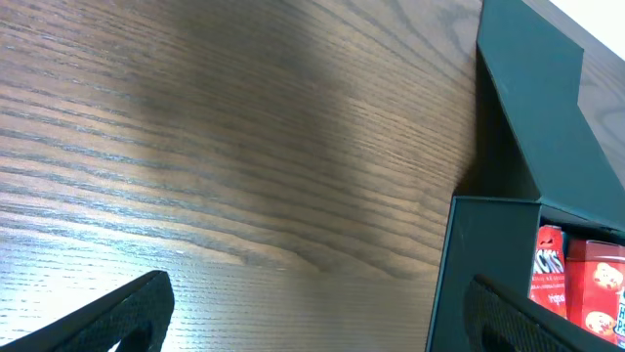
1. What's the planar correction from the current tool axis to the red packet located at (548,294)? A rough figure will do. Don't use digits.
Twenty-two centimetres to the right; sixteen centimetres down
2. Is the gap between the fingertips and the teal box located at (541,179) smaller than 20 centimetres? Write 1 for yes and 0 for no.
0
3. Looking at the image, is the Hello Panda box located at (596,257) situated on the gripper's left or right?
Right
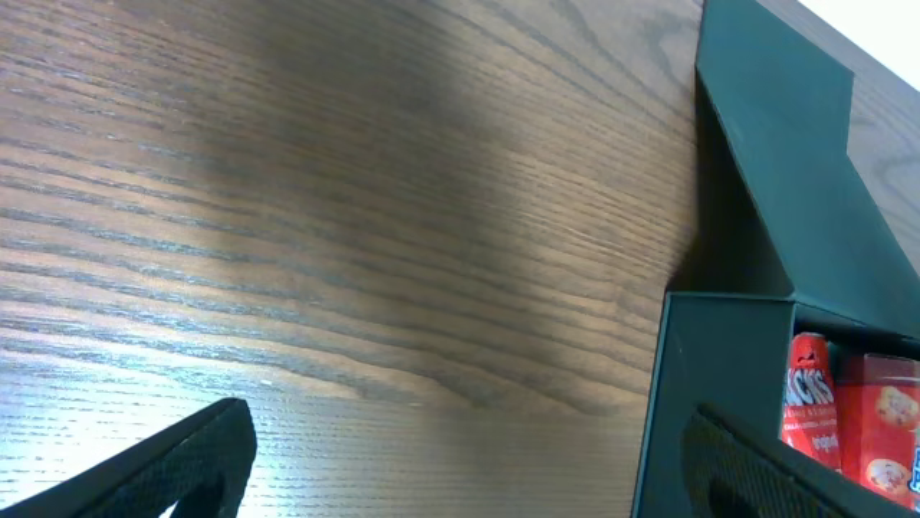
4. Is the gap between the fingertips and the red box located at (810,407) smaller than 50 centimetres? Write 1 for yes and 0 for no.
1
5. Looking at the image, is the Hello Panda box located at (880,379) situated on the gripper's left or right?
Right
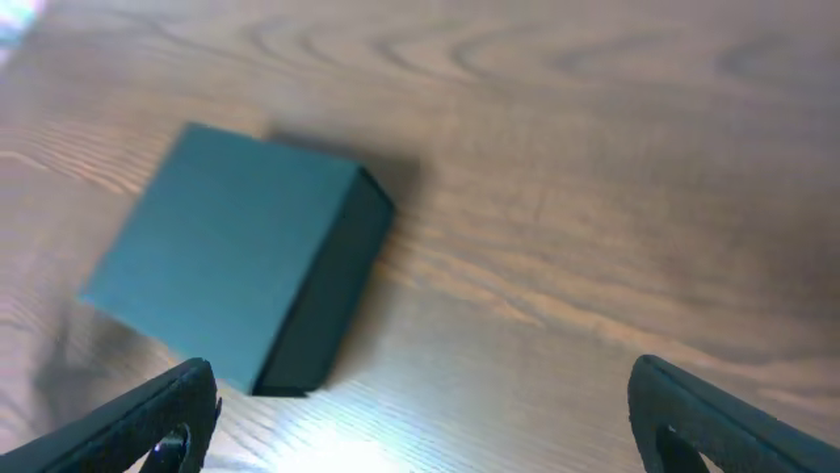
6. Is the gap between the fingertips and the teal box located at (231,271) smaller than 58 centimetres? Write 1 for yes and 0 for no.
1
